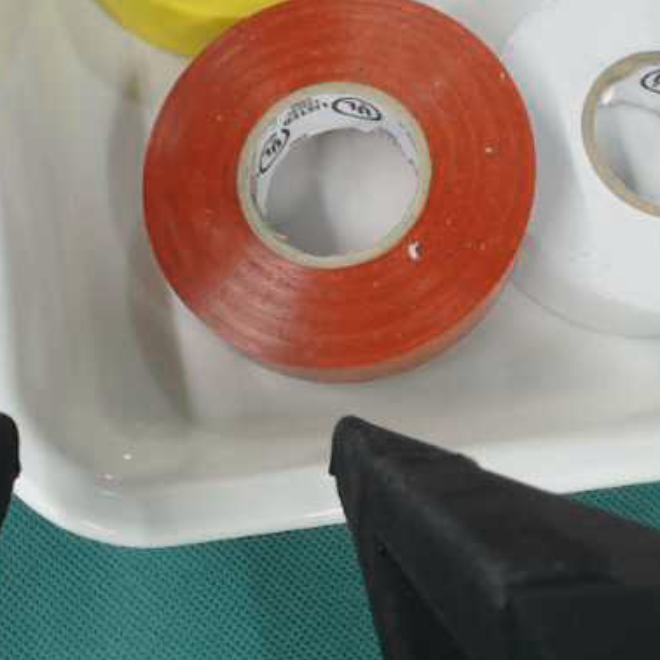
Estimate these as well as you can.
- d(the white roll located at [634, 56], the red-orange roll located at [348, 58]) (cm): 6.4
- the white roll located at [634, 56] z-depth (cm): 23.5
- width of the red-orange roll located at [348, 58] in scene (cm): 7.4
